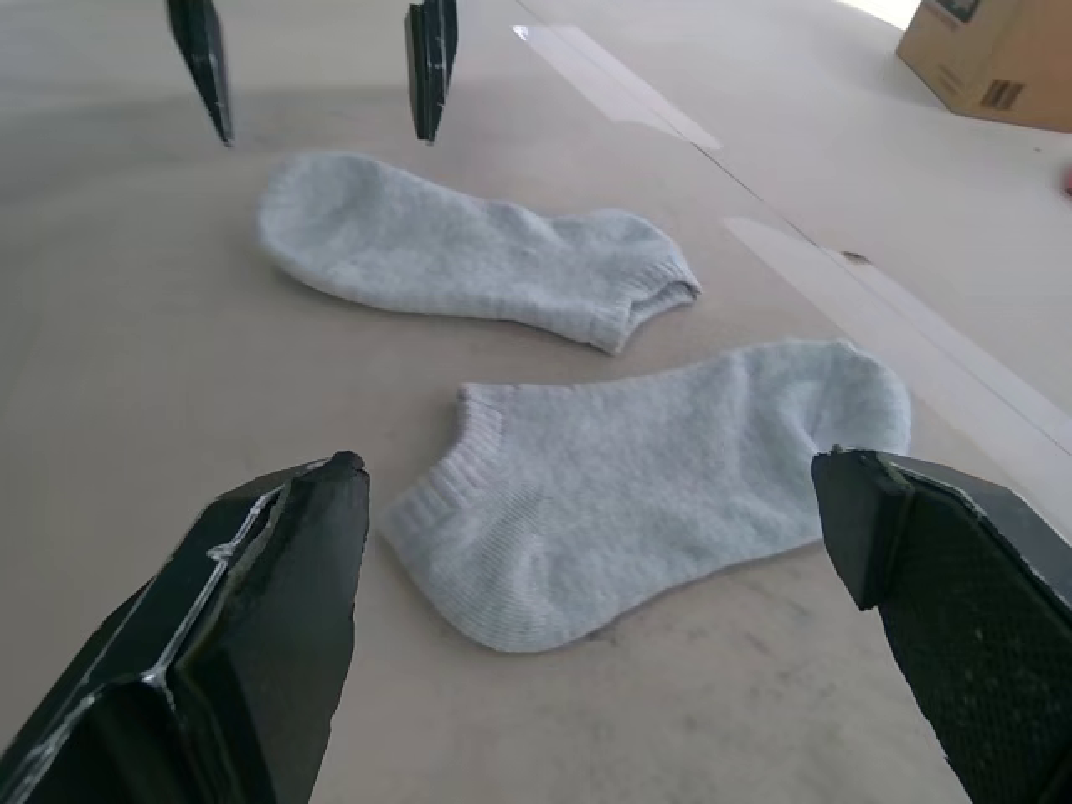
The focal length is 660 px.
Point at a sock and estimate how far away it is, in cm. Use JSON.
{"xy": [374, 235], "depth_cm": 27.4}
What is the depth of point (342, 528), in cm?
8.7
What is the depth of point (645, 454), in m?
0.212
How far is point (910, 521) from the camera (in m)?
0.079
